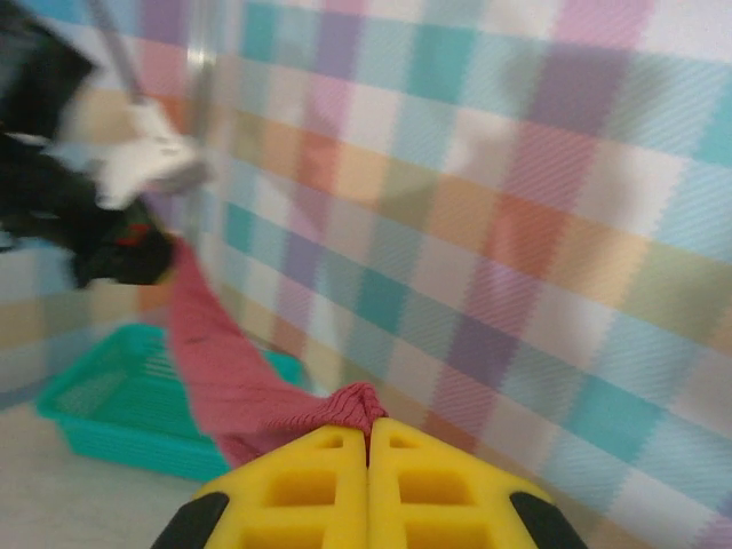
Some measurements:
Estimate depth: the spot at (x=477, y=109). (in cm)

Estimated at 57.1 centimeters.

whether the spot at (x=279, y=42) is farther from the viewer than the spot at (x=476, y=120)

yes

Distance, the spot at (x=279, y=42) to the spot at (x=54, y=402) in cm?

Somewhere around 66.1 centimeters.

Looking from the camera, how much further away is the spot at (x=437, y=392) than the spot at (x=587, y=382) in cm?

Around 13.3 centimeters, I think.

Tell me the distance between the camera and the spot at (x=54, y=402). (in cm)

The depth is 66.1 centimeters.

What is the distance between the camera and the spot at (x=450, y=411) in cm?

I'd say 68.5 centimeters.

how far away is the spot at (x=437, y=392) from the spot at (x=477, y=109)
(in cm)

approx 41.2 centimeters

